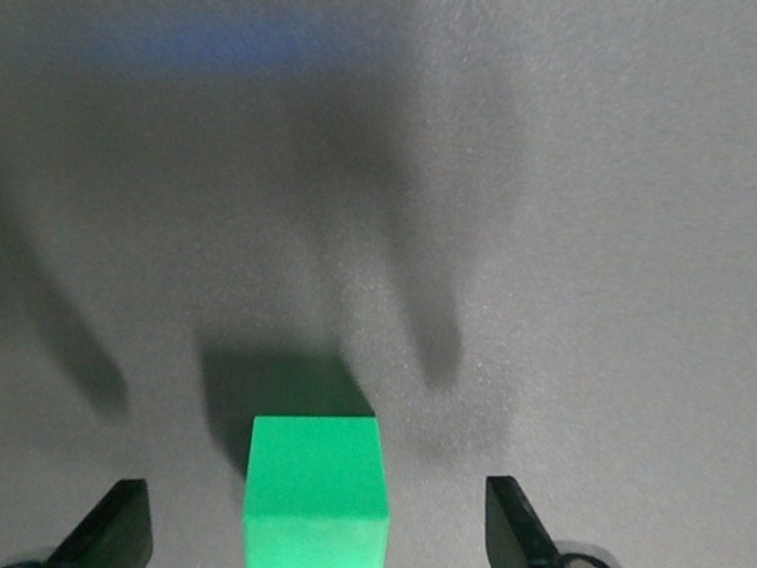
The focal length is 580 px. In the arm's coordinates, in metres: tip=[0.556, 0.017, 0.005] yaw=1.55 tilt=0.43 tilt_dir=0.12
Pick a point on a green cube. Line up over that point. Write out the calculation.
Green cube: at (316, 513)
Where the gripper would land: (319, 515)
Offset right in the image ≈ 0.000 m
Offset up in the image ≈ 0.023 m
Image right, in the arm's axes = (cos(yaw), sin(yaw)) = (cos(1.55), sin(1.55)) = (0.021, 1.000)
Image up, in the arm's axes = (-sin(yaw), cos(yaw)) = (-1.000, 0.021)
Move = offset right × image right + offset up × image up = 0.000 × (0.021, 1.000) + 0.023 × (-1.000, 0.021) = (-0.023, 0.000) m
Goal = tip + move = (0.556, 0.017) + (-0.023, 0.000) = (0.533, 0.017) m
Distance to move = √((-0.023)² + 0.000²) = 0.023 m
Lined up before moving (within 0.02 m)? 0.023 ≥ 0.02, so no
